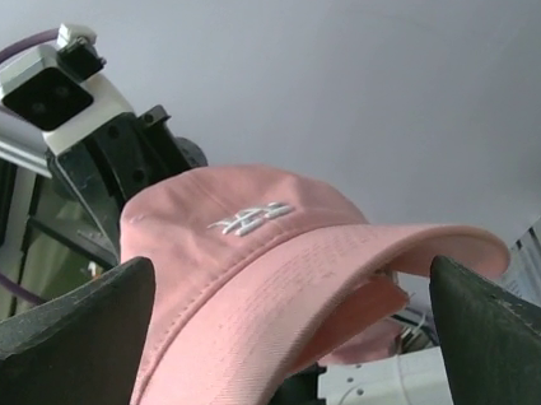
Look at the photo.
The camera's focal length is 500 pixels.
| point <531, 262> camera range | 0.729 m |
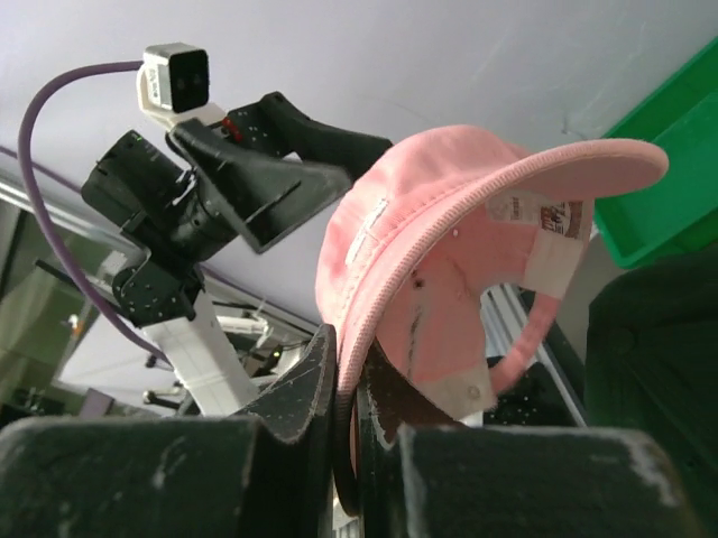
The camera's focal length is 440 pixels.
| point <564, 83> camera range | 0.642 m |
